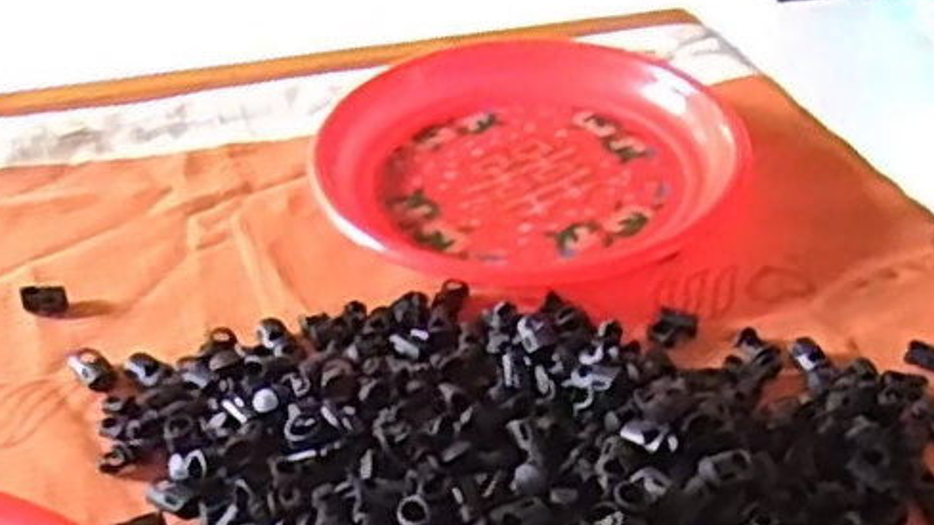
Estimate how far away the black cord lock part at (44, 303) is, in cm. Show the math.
Opposite edges: (20, 301), (69, 301)
Physical size ≈ 2.3 cm
Size in pixels = 69 − 20 = 49 px
Focal length ≈ 1110 px
Depth = focal length × physical size ÷ size in pixels = 1110 × 2.3 ÷ 49 = 52.1 cm
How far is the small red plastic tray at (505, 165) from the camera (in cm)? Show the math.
Opposite edges: (310, 162), (751, 162)
Physical size ≈ 23.8 cm
Size in pixels = 751 − 310 = 441 px
Depth = focal length × physical size ÷ size in pixels = 1110 × 23.8 ÷ 441 = 59.9 cm
